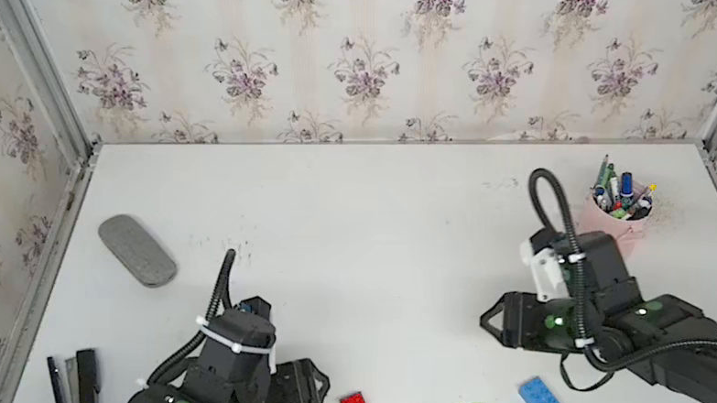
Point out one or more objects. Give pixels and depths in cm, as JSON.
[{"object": "coloured pens in cup", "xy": [614, 192], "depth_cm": 102.6}]
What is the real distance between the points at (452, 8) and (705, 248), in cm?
56.3
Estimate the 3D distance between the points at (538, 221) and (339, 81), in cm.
51.1
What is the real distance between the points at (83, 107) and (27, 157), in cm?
14.4
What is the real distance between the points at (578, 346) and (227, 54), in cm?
75.2
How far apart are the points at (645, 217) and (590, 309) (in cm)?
34.8
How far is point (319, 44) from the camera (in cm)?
111.3
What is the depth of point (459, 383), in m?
0.923
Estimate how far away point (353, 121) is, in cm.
121.9
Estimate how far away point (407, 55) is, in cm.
112.8
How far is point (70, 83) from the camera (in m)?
1.135
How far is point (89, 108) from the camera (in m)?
1.189
